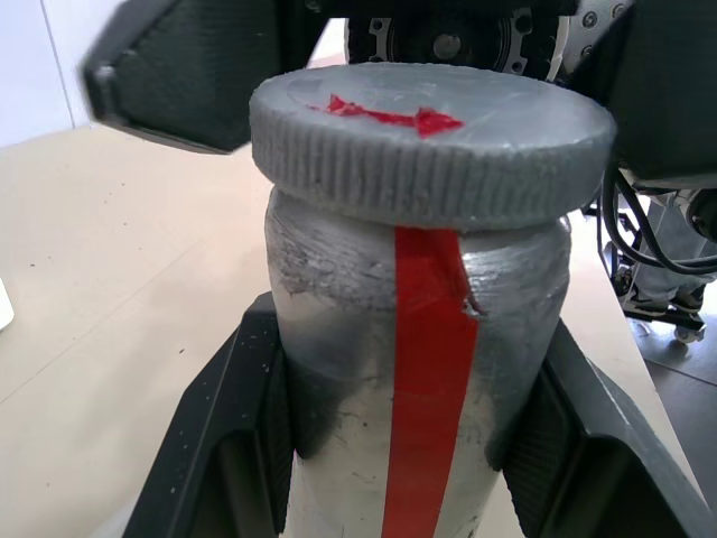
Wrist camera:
Input: The point at x=364, y=399 and the point at x=499, y=35: which is further from the camera?
a. the point at x=499, y=35
b. the point at x=364, y=399
Output: a. the point at x=499, y=35
Input: distance camera the jar at x=415, y=370
a. 5.7 centimeters
b. 10.1 centimeters
Output: a. 5.7 centimeters
Input: From this vantage point, how far off is the point at x=297, y=21?
a. 5.2 centimeters
b. 14.4 centimeters
c. 8.6 centimeters
Output: c. 8.6 centimeters
Input: please estimate depth for the point at x=571, y=371
a. 6.5 centimeters
b. 3.7 centimeters
c. 2.1 centimeters
Output: a. 6.5 centimeters
Input: Between the jar at x=415, y=370 and the point at x=499, y=35, what's the distance?
a. 4.7 centimeters
b. 2.2 centimeters
c. 9.8 centimeters
Output: c. 9.8 centimeters
